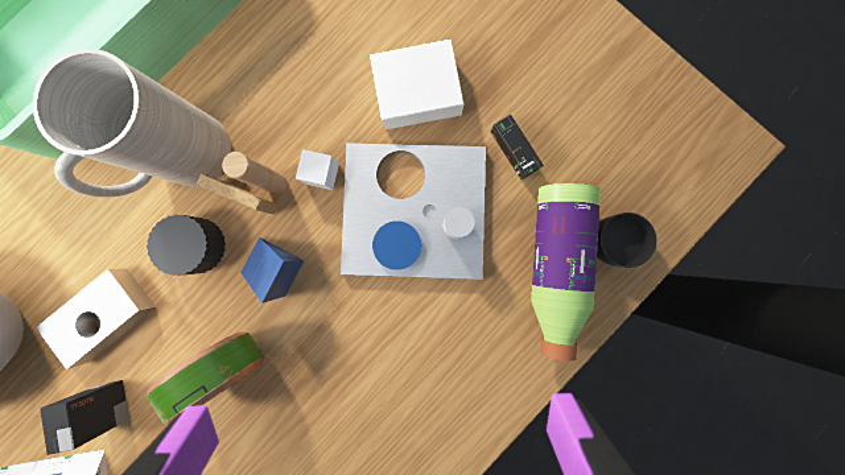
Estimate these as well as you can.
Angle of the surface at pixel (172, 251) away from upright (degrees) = 90
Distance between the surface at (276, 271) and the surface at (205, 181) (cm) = 10.9
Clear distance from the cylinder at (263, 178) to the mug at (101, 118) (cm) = 4.4
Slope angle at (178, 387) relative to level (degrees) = 6
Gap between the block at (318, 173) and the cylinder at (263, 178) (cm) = 1.9
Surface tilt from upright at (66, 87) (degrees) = 0
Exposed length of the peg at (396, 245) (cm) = 0.6
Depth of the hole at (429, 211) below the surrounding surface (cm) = 0.4
